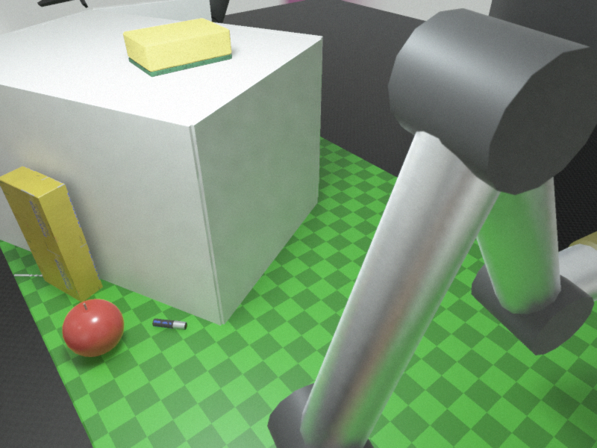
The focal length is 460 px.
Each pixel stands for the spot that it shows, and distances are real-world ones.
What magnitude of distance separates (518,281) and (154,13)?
81.0 centimetres

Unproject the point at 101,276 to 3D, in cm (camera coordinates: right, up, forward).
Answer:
(-28.9, -7.7, 67.6)

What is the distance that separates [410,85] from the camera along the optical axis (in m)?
0.23

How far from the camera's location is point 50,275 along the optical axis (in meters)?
0.65

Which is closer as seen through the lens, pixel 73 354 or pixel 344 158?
pixel 73 354

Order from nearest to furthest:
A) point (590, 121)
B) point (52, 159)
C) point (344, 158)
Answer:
point (590, 121) → point (52, 159) → point (344, 158)

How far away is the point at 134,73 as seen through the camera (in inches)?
21.71

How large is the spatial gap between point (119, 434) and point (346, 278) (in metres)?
0.35

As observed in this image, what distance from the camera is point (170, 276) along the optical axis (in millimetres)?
596

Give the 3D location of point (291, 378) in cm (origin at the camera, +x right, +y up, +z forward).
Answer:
(-0.8, -18.3, 54.6)

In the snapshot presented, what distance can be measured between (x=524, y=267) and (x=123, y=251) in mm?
486

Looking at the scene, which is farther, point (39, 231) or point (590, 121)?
point (39, 231)

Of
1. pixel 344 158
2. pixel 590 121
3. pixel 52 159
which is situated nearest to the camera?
pixel 590 121

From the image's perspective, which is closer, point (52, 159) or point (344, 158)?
point (52, 159)

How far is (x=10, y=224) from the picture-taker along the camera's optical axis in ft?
2.32

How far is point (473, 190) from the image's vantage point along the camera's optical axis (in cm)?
22.6

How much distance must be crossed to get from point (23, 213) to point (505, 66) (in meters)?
0.59

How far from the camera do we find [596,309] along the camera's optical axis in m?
0.63

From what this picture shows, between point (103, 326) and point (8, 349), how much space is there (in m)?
1.43

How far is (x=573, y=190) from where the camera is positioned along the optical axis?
2.48m

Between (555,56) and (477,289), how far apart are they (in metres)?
0.29

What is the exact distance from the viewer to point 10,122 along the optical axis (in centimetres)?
55.8

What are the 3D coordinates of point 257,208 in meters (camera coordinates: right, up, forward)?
(-0.055, 0.020, 0.611)
